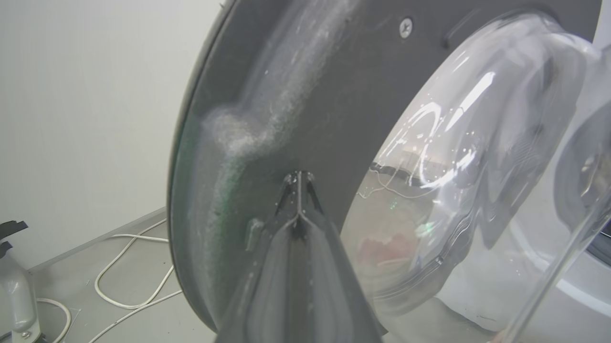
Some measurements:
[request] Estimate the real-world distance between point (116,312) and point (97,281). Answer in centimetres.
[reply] About 14.2 centimetres.
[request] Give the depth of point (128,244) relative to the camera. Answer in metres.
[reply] About 0.782 metres.
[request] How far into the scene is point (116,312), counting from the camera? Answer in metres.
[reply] About 0.582 metres.
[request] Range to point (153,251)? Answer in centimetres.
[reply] About 76.1 centimetres.
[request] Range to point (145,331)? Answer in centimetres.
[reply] About 54.6 centimetres.
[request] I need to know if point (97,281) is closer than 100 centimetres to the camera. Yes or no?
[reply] Yes.
